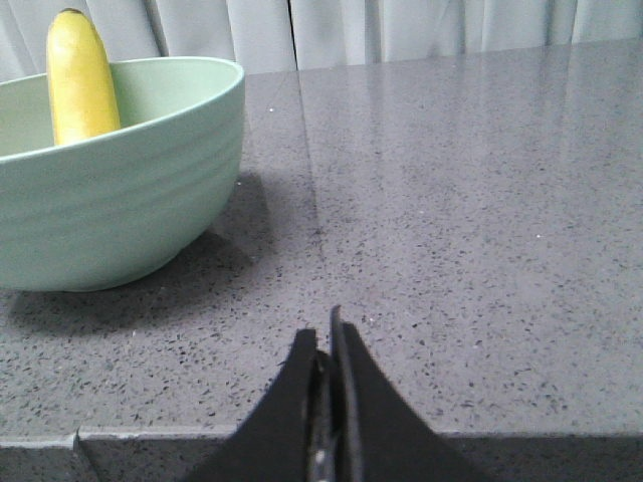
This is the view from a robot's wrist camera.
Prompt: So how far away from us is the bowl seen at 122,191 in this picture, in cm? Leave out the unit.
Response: 20.9

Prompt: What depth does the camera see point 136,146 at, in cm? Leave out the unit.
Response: 20.3

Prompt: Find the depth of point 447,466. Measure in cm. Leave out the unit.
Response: 6.3

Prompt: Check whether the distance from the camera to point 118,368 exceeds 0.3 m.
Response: No.

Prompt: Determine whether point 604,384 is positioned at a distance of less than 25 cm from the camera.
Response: Yes.

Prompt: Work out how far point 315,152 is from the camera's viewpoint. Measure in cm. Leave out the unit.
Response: 43.3

